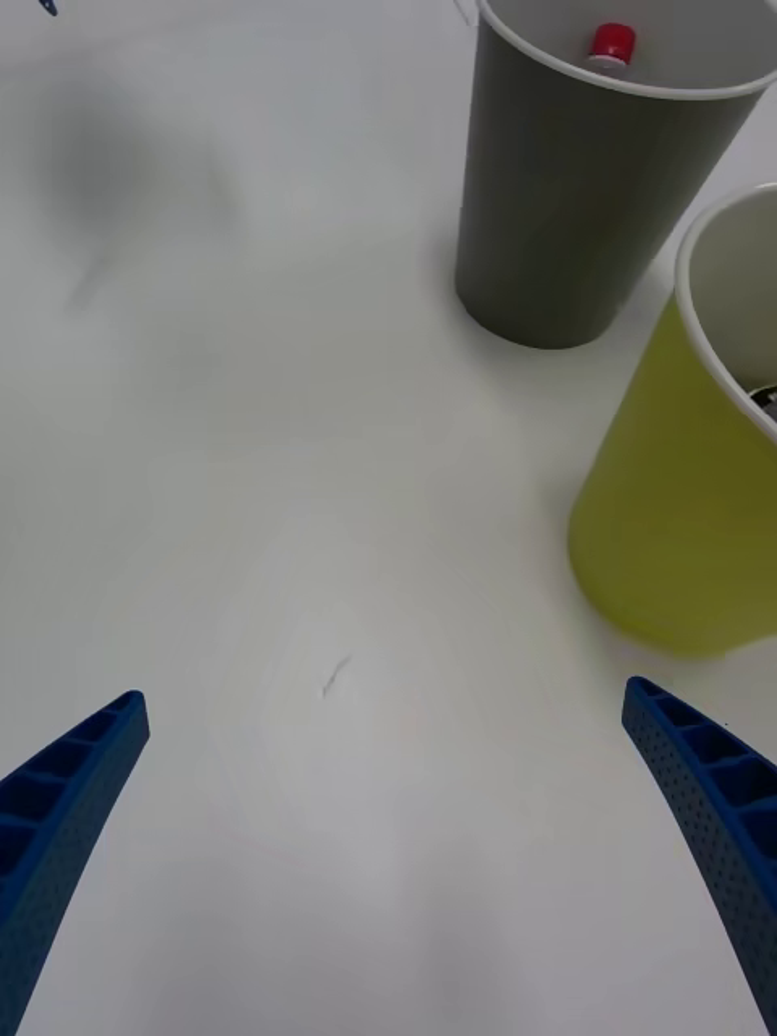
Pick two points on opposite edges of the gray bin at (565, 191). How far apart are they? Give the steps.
True size ≈ 16.8 cm
Opposite edges: (466, 156), (705, 179)
Size in the image = √((705 - 466)² + (179 - 156)²) = 240 px
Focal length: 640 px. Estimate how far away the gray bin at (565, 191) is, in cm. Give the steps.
Distance from the camera = focal length · true size / size in the image = 640 · 16.8 / 240 = 44.8 cm
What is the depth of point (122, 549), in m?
0.42
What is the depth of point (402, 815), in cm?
36.6
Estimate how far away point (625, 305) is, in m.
0.60
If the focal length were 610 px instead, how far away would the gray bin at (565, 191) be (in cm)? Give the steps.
Distance from the camera = focal length · true size / size in the image = 610 · 16.8 / 240 = 42.7 cm
